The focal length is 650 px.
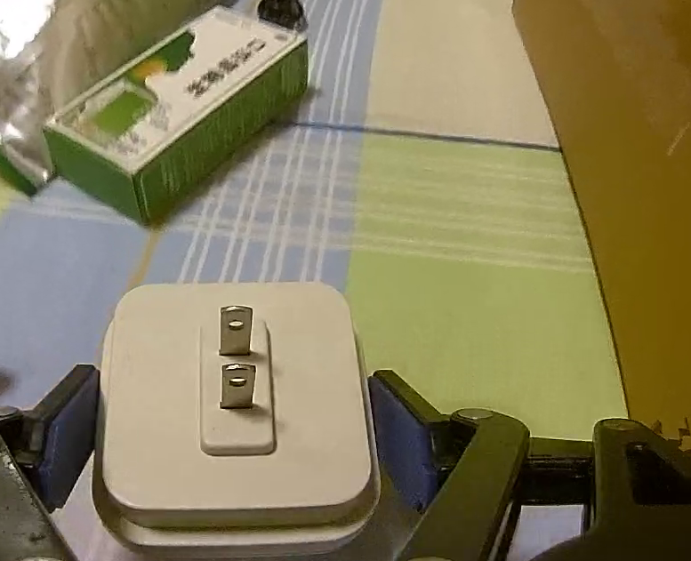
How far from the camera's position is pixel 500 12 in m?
0.388

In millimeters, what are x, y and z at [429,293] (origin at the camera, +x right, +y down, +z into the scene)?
(31, 5, 245)

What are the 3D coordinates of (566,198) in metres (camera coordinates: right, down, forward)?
(0.100, -0.034, 0.285)

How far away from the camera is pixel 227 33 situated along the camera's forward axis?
29.3cm

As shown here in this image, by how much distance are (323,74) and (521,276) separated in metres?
0.152

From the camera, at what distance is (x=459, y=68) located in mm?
342

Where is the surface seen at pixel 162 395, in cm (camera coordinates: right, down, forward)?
(-3.4, 2.2, 12.3)

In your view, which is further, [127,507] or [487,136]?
[487,136]

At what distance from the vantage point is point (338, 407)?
12.6 cm

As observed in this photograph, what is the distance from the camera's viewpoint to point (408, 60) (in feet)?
1.133

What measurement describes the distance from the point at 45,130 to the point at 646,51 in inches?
9.19

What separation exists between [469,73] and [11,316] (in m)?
0.256

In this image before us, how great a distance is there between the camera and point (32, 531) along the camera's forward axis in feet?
0.209

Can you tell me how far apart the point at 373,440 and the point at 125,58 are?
0.797ft

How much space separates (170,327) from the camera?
13.2cm

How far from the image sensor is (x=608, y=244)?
0.795 feet

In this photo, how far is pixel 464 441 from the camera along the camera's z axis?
0.104 meters

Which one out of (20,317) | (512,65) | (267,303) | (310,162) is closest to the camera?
(267,303)

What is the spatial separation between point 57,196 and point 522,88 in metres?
0.239

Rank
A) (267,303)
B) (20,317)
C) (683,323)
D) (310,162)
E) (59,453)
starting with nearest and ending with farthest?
1. (59,453)
2. (267,303)
3. (683,323)
4. (20,317)
5. (310,162)

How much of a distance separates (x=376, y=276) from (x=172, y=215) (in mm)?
86

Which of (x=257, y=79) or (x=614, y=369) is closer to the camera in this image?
(x=614, y=369)

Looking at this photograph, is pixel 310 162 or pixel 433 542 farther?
pixel 310 162
